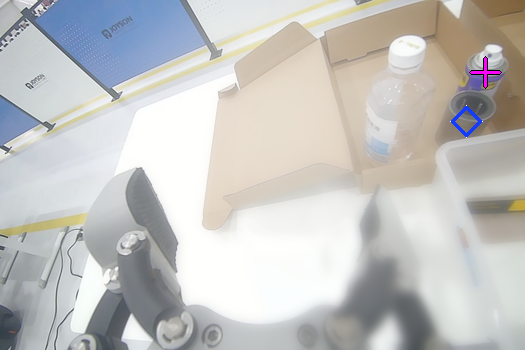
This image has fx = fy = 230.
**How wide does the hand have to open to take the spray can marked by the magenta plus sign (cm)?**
4.5

